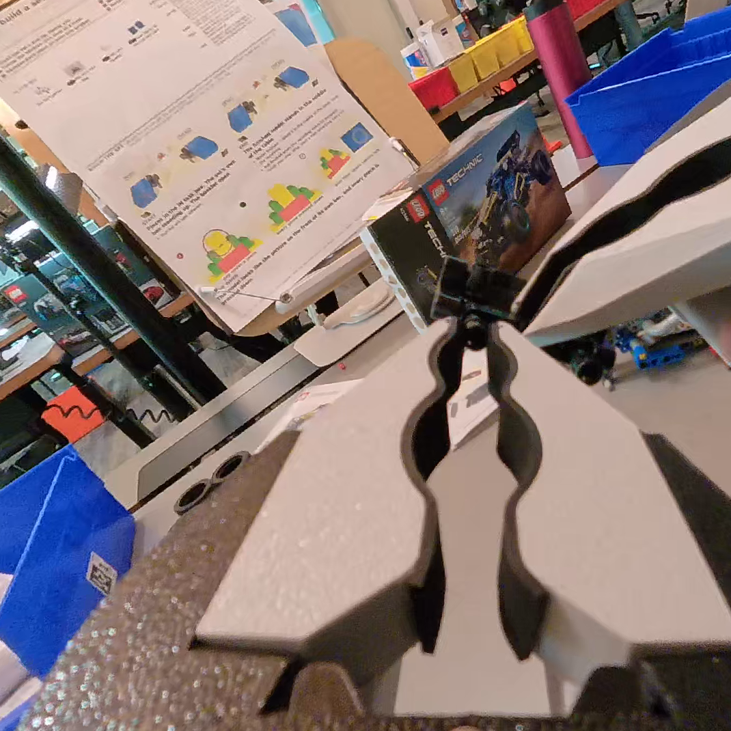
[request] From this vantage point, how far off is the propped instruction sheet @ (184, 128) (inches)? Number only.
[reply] 26.0
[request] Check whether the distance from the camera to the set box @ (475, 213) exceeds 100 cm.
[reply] no
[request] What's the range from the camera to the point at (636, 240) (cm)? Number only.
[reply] 12.9
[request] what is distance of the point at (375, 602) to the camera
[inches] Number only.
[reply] 2.7
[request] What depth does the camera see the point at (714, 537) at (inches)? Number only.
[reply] 2.7
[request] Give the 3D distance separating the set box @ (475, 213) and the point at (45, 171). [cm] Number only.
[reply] 149.8
